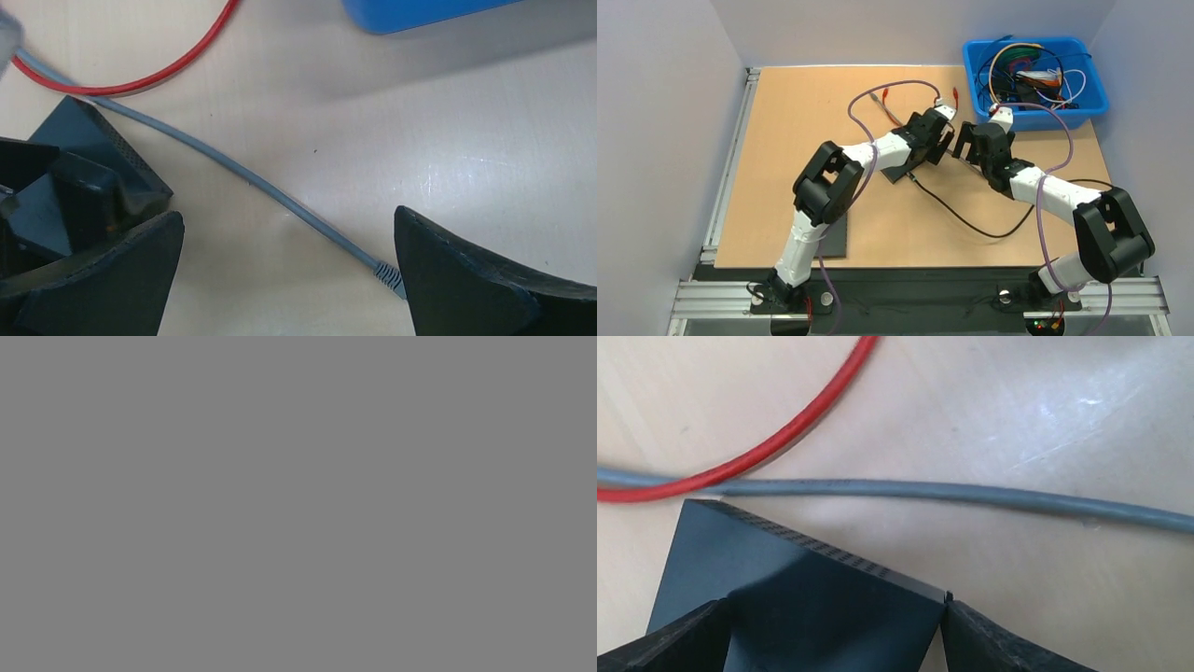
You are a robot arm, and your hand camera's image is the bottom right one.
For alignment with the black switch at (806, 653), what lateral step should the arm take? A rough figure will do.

Around 10 mm to the left.

